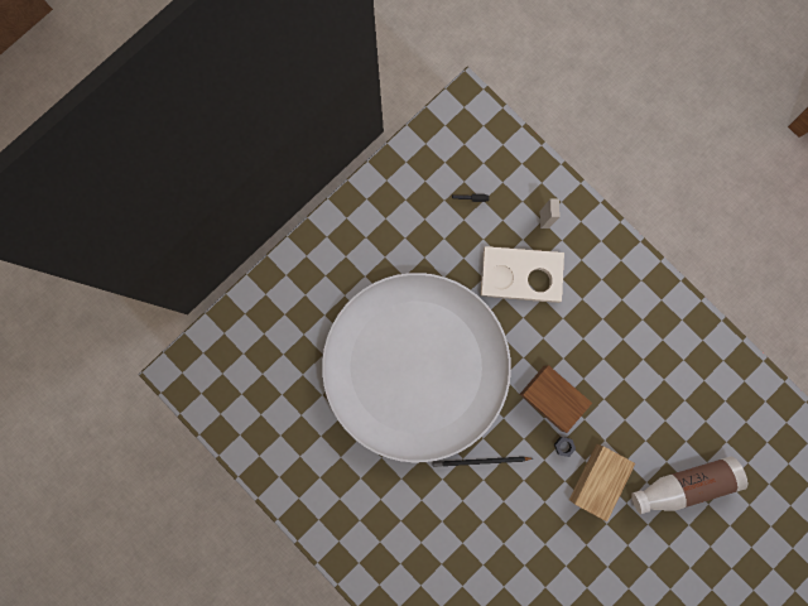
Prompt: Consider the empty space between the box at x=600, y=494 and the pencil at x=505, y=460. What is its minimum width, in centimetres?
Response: 7.2 cm

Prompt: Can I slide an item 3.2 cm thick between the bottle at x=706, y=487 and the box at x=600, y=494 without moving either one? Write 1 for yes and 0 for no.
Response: 0

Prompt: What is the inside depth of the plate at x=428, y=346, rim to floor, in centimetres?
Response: 2.9 cm

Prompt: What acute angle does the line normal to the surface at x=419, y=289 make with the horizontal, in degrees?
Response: 62°

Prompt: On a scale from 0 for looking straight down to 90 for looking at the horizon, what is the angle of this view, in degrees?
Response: 6°

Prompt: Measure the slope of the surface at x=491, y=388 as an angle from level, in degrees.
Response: 29°

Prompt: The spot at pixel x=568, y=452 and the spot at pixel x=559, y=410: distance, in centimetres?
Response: 6.5 cm

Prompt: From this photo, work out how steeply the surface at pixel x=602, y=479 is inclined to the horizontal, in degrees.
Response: 0°

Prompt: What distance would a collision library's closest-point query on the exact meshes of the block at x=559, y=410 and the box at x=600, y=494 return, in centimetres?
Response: 5.0 cm

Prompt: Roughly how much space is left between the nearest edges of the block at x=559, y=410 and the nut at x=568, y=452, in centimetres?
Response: 0.8 cm

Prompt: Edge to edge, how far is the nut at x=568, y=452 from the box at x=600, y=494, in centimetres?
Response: 2.7 cm

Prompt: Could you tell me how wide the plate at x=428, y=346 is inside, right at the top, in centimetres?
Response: 26.5 cm

